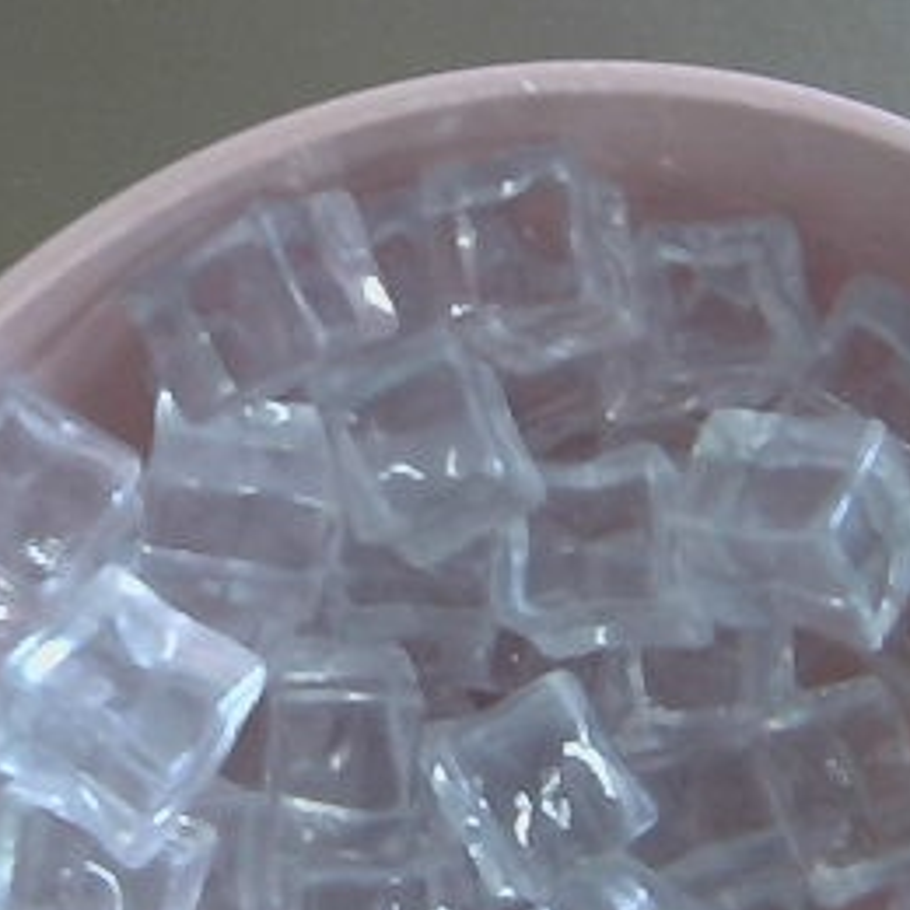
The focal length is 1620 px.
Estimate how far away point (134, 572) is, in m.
0.20
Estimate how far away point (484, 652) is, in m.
0.22
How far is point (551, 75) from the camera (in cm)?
17.1
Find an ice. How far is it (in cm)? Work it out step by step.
Location: (120, 705)
Opposite edges: (51, 807), (177, 613)
Apparent size = sqrt((177 - 51)^2 + (807 - 613)^2) = 231 px
True size ≈ 2.7 cm
Distance from the camera = focal length * true size / apparent size = 1620 * 2.7 / 231 = 18.9 cm
